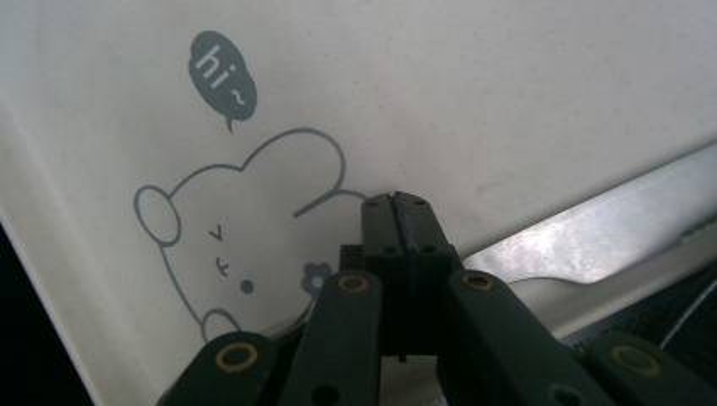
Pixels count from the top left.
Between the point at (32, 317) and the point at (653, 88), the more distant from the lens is the point at (32, 317).
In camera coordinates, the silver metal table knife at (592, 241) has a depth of 10.4 cm.
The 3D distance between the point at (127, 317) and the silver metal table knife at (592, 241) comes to 15.2 cm.
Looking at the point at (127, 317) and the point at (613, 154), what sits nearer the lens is the point at (613, 154).
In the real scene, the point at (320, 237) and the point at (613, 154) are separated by 8.9 cm, point to point.
